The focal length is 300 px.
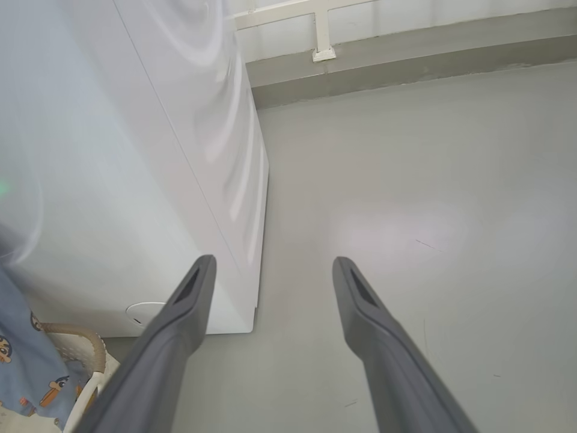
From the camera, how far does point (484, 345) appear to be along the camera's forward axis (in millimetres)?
382

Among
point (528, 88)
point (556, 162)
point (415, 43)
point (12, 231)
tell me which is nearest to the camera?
point (12, 231)

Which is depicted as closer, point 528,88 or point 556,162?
point 556,162

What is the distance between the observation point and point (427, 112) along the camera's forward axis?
0.76 m

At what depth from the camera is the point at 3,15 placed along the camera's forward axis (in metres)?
0.13

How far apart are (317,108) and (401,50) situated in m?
0.30

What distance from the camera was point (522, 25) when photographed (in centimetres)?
85.9

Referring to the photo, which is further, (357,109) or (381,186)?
(357,109)

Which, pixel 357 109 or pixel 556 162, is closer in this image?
pixel 556 162

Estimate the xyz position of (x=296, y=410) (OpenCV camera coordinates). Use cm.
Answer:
(1.0, 23.9, 36.5)

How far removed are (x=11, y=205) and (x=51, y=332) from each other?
0.18 metres

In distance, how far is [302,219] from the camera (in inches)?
23.00

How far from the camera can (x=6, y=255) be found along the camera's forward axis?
0.30 metres

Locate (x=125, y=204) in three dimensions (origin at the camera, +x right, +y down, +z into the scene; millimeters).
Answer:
(-131, -9, 229)

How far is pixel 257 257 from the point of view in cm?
48.6

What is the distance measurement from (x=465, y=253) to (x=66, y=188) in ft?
1.72

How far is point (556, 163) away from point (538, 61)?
0.45 m

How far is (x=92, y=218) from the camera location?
241 mm

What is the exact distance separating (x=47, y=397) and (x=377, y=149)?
0.72 meters

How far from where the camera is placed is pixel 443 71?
2.799 ft

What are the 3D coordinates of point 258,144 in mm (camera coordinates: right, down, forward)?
(-58, -144, 586)

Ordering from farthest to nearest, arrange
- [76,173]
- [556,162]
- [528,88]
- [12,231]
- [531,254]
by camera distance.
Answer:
[528,88] > [556,162] > [531,254] > [12,231] > [76,173]

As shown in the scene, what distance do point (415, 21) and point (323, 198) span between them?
757 mm
